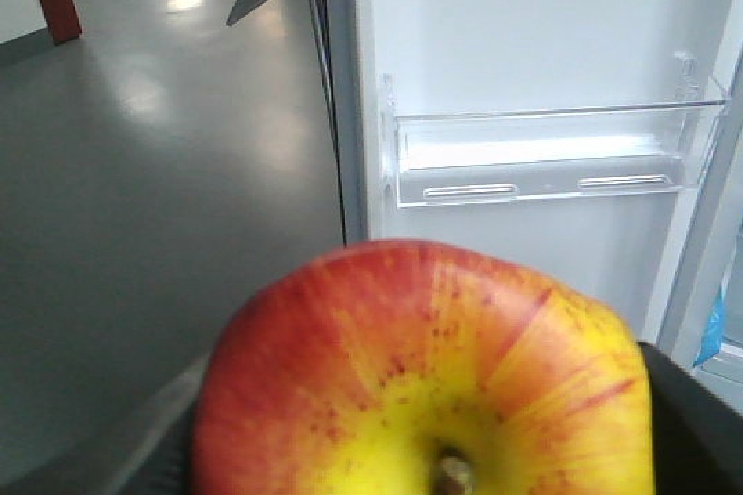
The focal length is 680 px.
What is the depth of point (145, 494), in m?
0.08
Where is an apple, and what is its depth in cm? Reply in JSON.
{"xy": [419, 405], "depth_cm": 8.9}
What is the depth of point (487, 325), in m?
0.09
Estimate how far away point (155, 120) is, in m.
2.96
